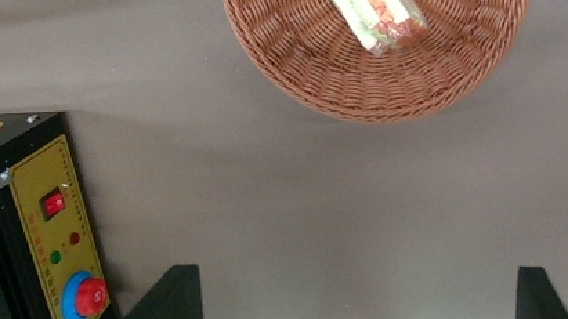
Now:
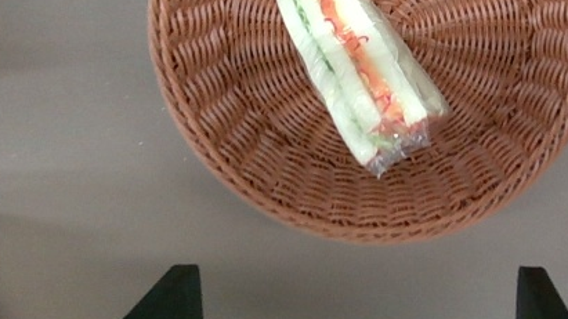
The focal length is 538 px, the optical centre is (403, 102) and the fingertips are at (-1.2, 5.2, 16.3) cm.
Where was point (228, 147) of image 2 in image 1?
[273, 54]
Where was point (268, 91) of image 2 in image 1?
[299, 16]
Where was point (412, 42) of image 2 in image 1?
out of view
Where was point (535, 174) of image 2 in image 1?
[489, 70]
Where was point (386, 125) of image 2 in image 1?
[383, 24]
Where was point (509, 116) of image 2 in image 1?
[472, 31]
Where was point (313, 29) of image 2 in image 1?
out of view
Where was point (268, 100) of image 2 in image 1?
[299, 23]
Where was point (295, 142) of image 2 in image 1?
[318, 54]
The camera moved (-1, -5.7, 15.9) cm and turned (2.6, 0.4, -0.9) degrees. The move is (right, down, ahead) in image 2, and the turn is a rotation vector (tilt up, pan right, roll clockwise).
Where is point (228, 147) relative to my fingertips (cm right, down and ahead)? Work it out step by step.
Match in image 1: (273, 54)
Lens distortion: small
With the camera's turn undone = (273, 54) rotated by (-2.6, -0.4, 0.9) degrees = (270, 76)
Disparity in y = 76 − 147 = -71 px
Pixels from centre = 76 − 102 = -26 px
Depth = (focal length × move down − pixels from centre × move ahead) / disparity = (538 × (-5.7) − (-26) × 15.9) / (-71) = (-3066.6 − (-413.4)) / (-71) = -2653.2 / (-71) = 37.4 cm
Right of the camera = (x − centre x) × depth / focal length = (228 − 403) × 37.4 / 538 = -12.2 cm
Down from the camera = (y − centre y) × depth / focal length = (147 − 102) × 37.4 / 538 = 3.1 cm
From the fingertips = (right, down, depth) − fingertips = (-12.2, 3.1, 37.4) − (-1.2, 5.2, 16.3) = (-11.0, -2.1, 21.1) cm
Would closing now pinch that exact spot? no
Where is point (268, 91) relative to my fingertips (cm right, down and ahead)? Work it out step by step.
Match in image 1: (299, 16)
Lens distortion: small
With the camera's turn undone = (299, 16) rotated by (-2.6, -0.4, 0.9) degrees = (297, 39)
Disparity in y = 39 − 91 = -52 px
Pixels from centre = 39 − 102 = -63 px
Depth = (focal length × move down − pixels from centre × move ahead) / disparity = (538 × (-5.7) − (-63) × 15.9) / (-52) = (-3066.6 − (-1001.7)) / (-52) = -2064.9 / (-52) = 39.7 cm
Right of the camera = (x − centre x) × depth / focal length = (268 − 403) × 39.7 / 538 = -10.0 cm
Down from the camera = (y − centre y) × depth / focal length = (91 − 102) × 39.7 / 538 = -0.8 cm
From the fingertips = (right, down, depth) − fingertips = (-10.0, -0.8, 39.7) − (-1.2, 5.2, 16.3) = (-8.8, -6.0, 23.4) cm
Would closing now pinch that exact spot? no
